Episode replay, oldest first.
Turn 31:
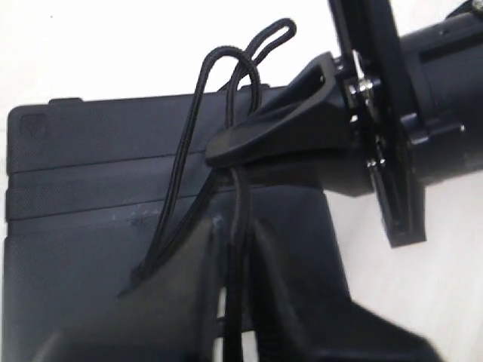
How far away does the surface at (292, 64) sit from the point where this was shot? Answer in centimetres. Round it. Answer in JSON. {"result_cm": 45}
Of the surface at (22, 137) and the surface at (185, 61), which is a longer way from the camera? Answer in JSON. {"result": "surface at (185, 61)"}
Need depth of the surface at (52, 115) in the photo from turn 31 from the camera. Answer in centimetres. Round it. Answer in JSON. {"result_cm": 32}
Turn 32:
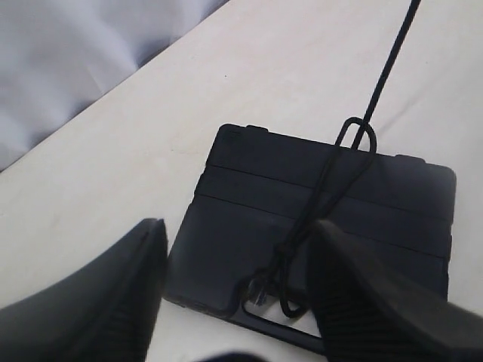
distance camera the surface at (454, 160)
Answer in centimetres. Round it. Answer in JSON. {"result_cm": 46}
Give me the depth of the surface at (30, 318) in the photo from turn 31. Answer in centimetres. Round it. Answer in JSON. {"result_cm": 27}
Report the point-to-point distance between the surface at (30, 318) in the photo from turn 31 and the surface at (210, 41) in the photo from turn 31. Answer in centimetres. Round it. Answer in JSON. {"result_cm": 33}
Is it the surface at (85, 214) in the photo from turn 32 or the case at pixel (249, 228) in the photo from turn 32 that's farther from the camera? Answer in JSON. {"result": "surface at (85, 214) in the photo from turn 32"}
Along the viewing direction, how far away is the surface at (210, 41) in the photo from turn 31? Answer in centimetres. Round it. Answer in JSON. {"result_cm": 44}
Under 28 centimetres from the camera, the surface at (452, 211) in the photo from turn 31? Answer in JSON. {"result": false}
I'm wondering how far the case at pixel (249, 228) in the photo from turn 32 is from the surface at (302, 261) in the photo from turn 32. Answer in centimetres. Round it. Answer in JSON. {"result_cm": 7}
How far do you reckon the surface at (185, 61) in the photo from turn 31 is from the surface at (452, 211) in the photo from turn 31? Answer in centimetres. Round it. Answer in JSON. {"result_cm": 35}
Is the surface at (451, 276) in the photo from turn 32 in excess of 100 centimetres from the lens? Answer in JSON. {"result": false}
